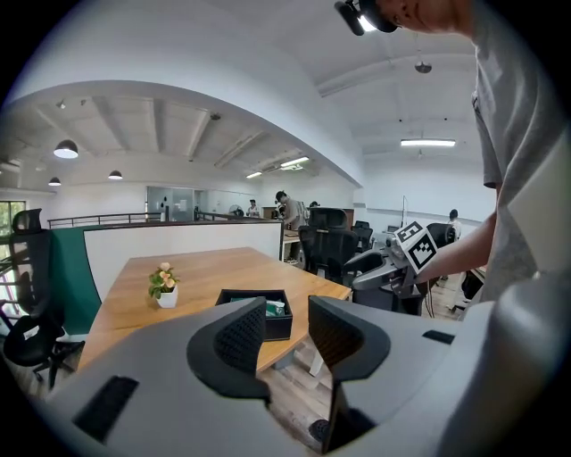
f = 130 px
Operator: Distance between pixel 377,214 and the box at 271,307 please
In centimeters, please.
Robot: 439.7 cm.
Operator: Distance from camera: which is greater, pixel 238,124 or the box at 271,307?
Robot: Pixel 238,124.
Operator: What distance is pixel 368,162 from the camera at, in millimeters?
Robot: 3607 mm.
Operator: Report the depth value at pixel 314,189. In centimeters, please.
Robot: 486.2 cm.
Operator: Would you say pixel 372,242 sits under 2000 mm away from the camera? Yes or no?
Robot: No.
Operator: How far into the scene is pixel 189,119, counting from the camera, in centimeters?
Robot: 258.7 cm.
